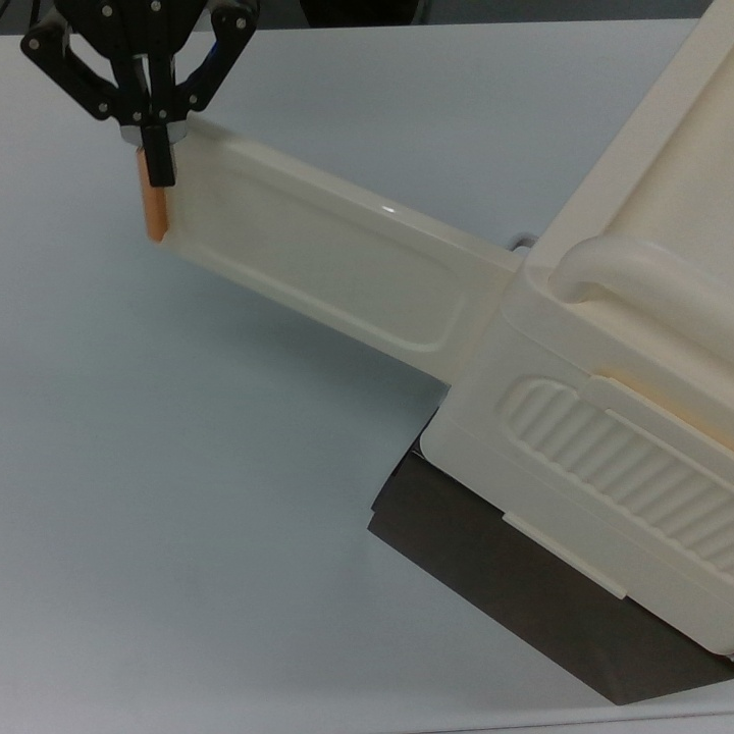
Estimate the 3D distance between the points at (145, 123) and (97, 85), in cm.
3.5
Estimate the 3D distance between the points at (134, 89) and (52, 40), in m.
0.050
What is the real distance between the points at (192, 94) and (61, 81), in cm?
7.1
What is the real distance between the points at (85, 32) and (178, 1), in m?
0.053
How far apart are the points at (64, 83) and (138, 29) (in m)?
0.050
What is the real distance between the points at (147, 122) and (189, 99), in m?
0.030
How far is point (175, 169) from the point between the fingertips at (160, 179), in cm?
1.5
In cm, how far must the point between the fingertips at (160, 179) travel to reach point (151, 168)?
1.6
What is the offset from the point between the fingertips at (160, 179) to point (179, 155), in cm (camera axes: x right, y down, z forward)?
1.2, -1.1, -1.6
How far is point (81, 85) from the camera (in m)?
0.493
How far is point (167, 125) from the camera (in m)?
0.510
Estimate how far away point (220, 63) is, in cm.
48.5
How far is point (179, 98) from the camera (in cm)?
50.1
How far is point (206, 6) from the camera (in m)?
0.476
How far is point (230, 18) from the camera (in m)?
0.476
